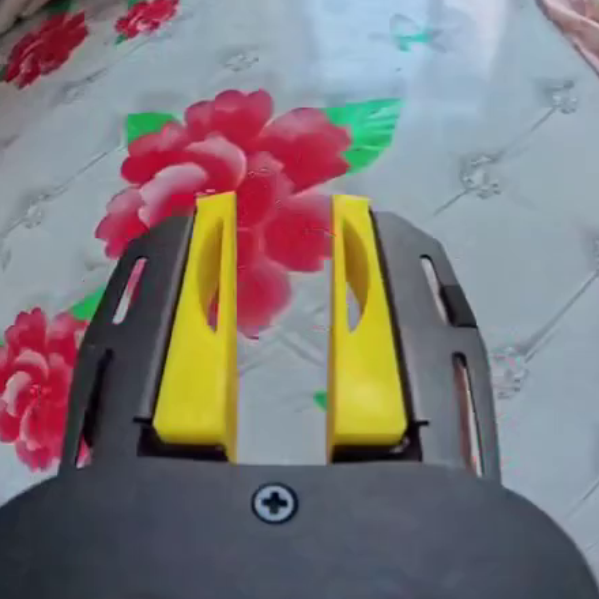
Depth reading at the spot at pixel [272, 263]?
~26.3 cm
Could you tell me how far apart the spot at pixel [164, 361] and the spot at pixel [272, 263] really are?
~19.4 cm
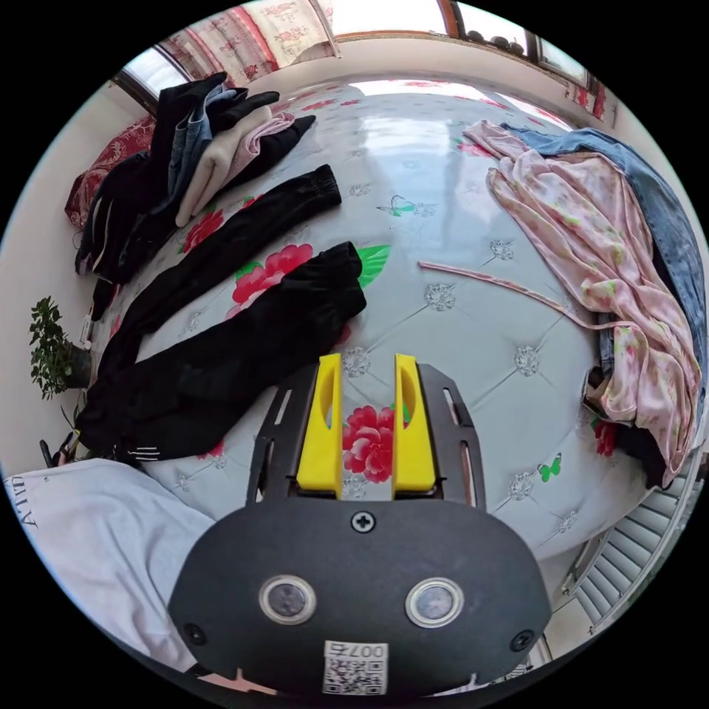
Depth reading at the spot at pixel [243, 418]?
~24.1 cm
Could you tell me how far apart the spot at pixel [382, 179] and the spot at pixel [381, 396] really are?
~34.6 cm
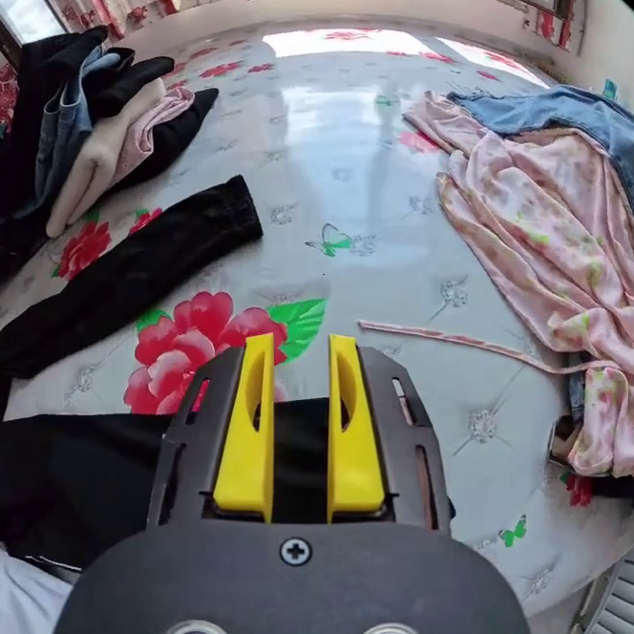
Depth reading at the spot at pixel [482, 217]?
~31.5 cm
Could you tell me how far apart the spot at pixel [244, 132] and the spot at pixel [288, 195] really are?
~23.3 cm
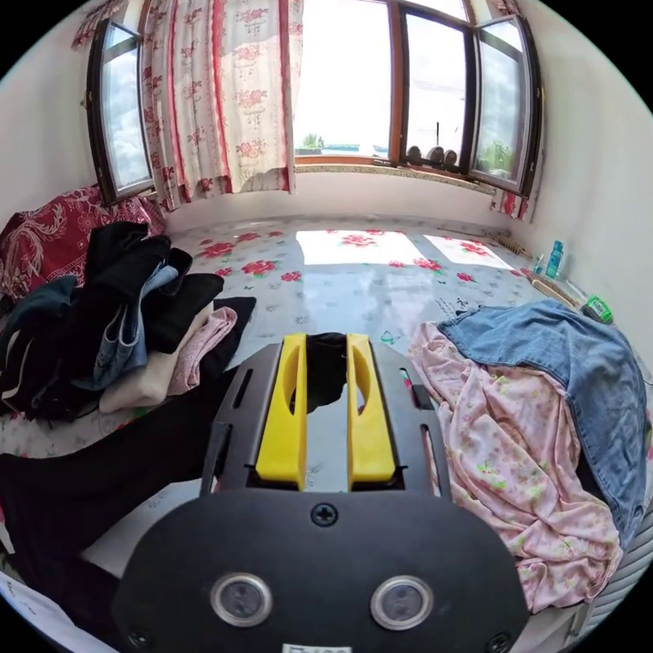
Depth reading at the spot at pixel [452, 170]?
~140.6 cm
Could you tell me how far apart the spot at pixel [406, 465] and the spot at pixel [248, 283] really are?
~86.7 cm
